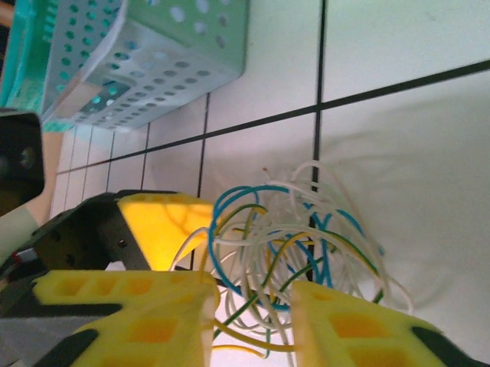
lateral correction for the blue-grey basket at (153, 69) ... left
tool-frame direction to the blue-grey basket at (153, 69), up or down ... up
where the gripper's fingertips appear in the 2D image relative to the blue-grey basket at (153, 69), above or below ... below
